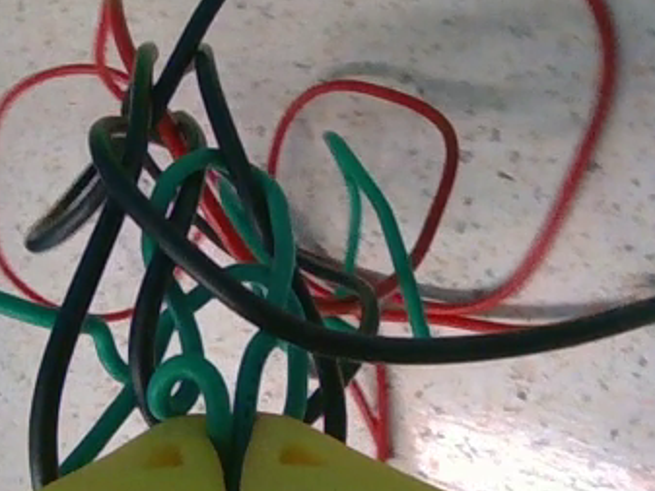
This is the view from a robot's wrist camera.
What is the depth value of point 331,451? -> 8.3 cm
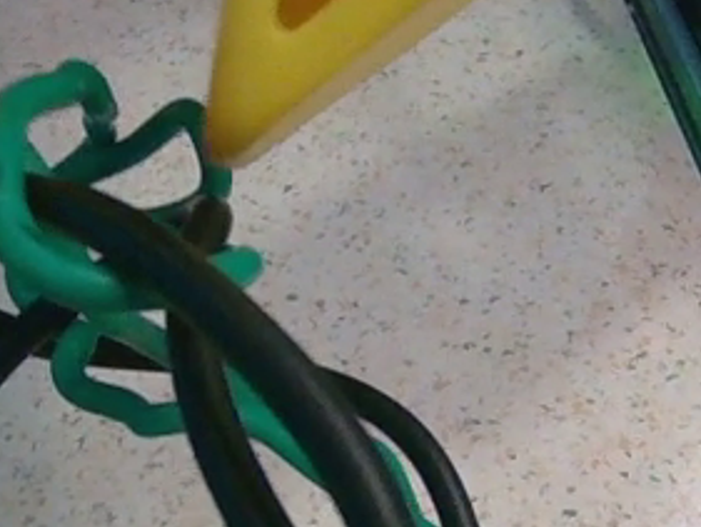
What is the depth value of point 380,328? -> 31.9 cm
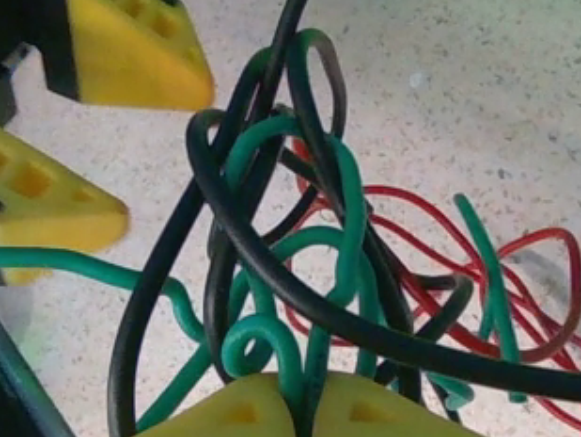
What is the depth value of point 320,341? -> 9.2 cm
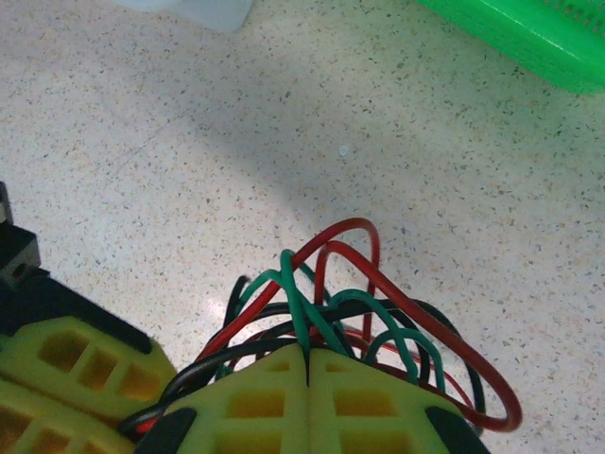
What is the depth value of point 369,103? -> 26.8 cm
